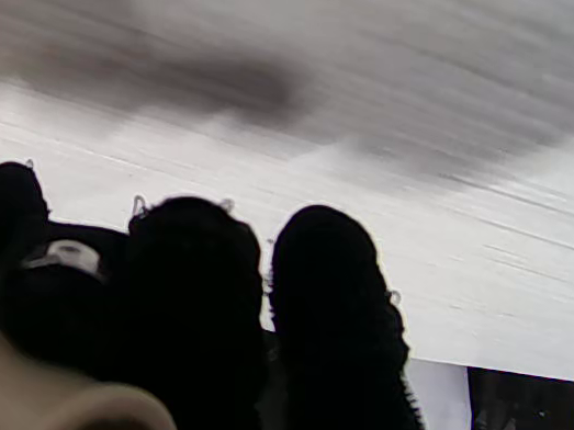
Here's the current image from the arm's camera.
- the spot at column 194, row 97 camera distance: 11.3 cm
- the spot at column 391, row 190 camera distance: 15.0 cm
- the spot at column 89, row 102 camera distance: 12.3 cm
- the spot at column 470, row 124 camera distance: 10.9 cm
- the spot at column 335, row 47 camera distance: 9.0 cm
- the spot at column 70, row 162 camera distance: 17.0 cm
